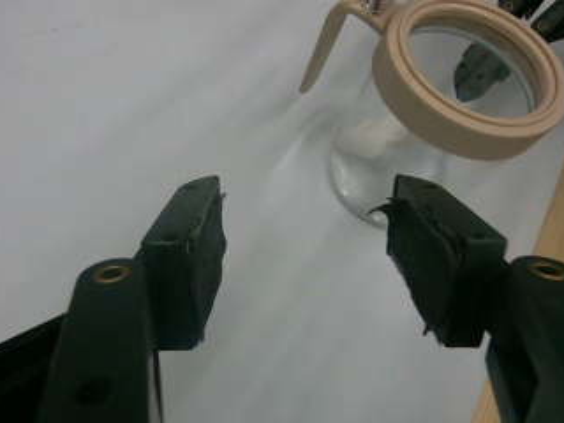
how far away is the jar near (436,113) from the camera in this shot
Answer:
5.5 in
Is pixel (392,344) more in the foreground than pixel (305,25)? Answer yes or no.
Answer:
Yes
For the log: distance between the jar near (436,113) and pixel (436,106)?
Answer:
0.1 in
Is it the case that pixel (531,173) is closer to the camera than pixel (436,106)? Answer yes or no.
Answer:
No
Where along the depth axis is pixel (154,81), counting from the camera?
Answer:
9.4 in
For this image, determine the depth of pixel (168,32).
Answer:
10.3 in
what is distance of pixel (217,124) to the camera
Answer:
9.2 in
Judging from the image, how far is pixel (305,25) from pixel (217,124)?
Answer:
4.7 in
